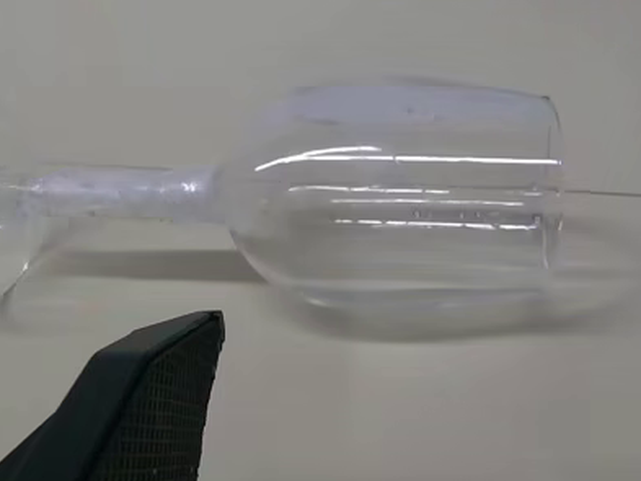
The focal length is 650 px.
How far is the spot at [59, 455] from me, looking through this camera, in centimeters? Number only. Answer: 6.3
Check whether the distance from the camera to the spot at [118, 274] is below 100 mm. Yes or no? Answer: No
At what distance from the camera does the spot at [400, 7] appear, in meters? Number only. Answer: 0.468
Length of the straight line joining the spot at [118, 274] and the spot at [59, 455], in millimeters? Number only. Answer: 180
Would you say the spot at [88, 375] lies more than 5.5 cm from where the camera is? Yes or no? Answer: Yes
